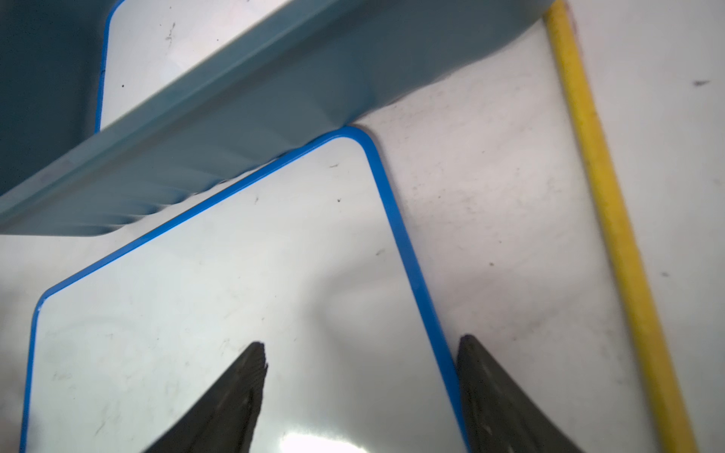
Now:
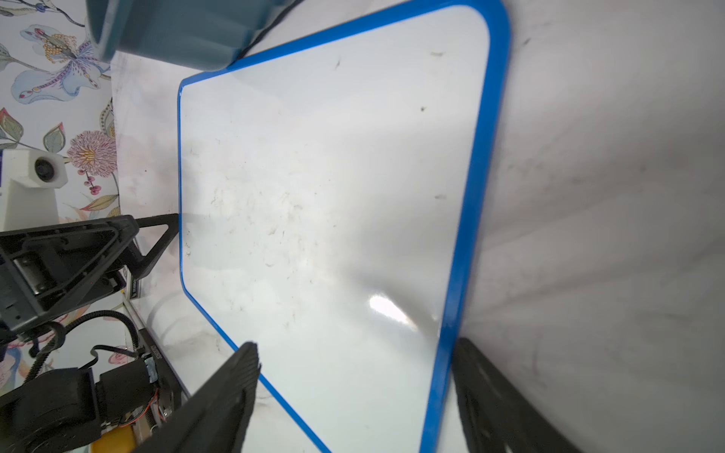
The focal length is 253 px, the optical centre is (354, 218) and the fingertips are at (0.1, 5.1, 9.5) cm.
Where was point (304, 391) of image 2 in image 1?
out of view
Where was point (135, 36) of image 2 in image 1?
[24, 215]
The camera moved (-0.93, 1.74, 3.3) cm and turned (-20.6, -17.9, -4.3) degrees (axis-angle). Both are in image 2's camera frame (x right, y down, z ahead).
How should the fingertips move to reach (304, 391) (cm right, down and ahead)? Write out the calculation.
In image 1: out of view, so can't triangulate
Depth: about 15.8 cm
Right of the camera: about -3.1 cm
Down from the camera: about 10.1 cm
From the fingertips = (right, down, depth) - fingertips = (-3.1, 10.1, 15.8) - (0.1, 5.1, 9.5) = (-3.2, 5.0, 6.3) cm
Between the fingers? no
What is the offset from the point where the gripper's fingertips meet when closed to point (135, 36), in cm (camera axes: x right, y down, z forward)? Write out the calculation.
In image 1: (24, 215)
Lens distortion: small, but non-square pixels can throw off triangulation
Depth: about 14.0 cm
Right of the camera: about -12.1 cm
Down from the camera: about -9.4 cm
From the fingertips = (right, down, depth) - fingertips = (-12.1, -9.4, 14.0) - (0.1, 5.1, 9.5) = (-12.2, -14.5, 4.5) cm
Between the fingers? no
